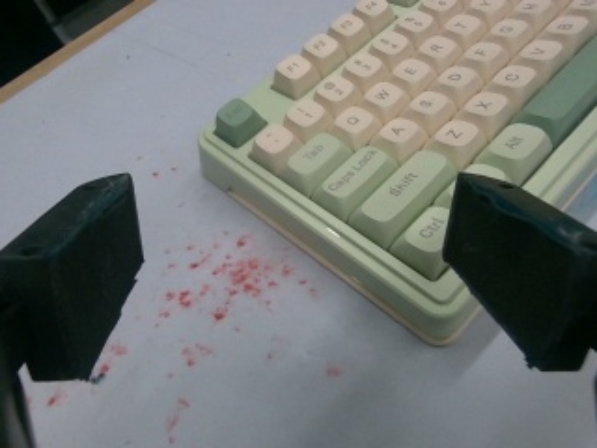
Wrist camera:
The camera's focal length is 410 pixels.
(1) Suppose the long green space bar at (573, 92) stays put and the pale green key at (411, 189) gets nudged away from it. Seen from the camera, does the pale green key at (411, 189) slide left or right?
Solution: left
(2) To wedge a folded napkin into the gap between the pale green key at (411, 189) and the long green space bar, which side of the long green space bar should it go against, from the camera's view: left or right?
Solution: left
